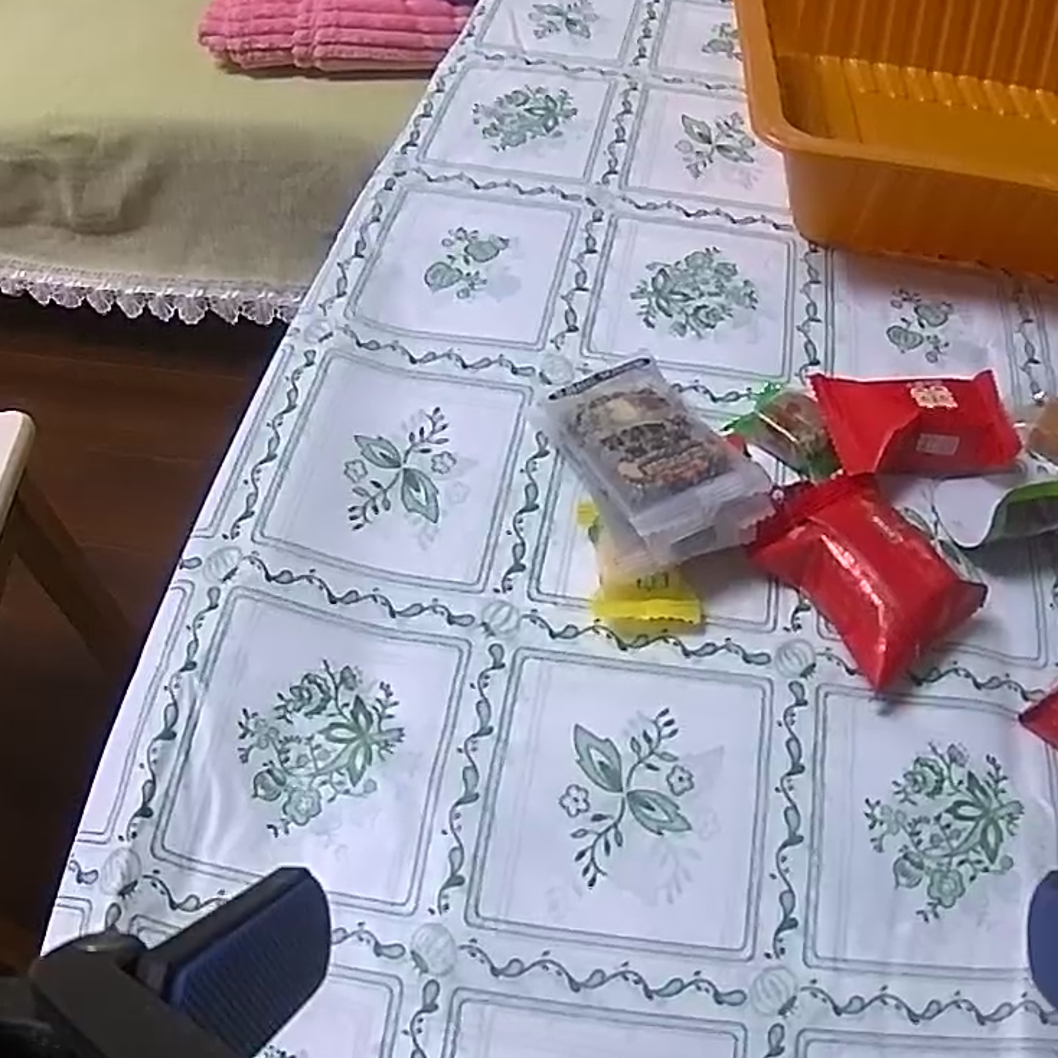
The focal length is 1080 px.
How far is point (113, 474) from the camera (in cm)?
123.1
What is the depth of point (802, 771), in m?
0.298
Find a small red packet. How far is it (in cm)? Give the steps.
Position in the image: (871, 574)
Endpoints: (818, 608), (909, 522)
Span in pixels = √((909 − 818)² + (608 − 522)²) = 125 px
Real span ≈ 3.7 cm
Depth = focal length × real span / span in pixels = 1080 × 3.7 / 125 = 32.0 cm
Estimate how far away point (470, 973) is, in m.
0.262
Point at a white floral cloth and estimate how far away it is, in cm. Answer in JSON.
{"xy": [679, 900], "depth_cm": 27.6}
